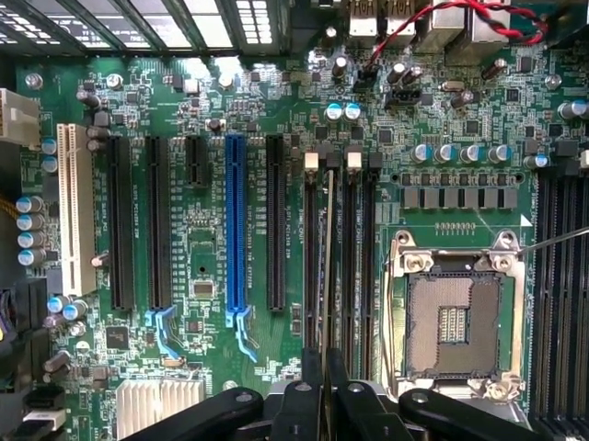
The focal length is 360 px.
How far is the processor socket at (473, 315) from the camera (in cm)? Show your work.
True size ~ 7.9 cm
Opposite edges: (382, 315), (524, 316)
Size in pixels = sqrt((524 - 382)**2 + (316 - 315)**2) = 142 px
Distance = focal length * true size / size in pixels = 360 * 7.9 / 142 = 20.0 cm
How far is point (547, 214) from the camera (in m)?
0.189
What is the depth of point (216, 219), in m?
0.195
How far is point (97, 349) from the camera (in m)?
0.199
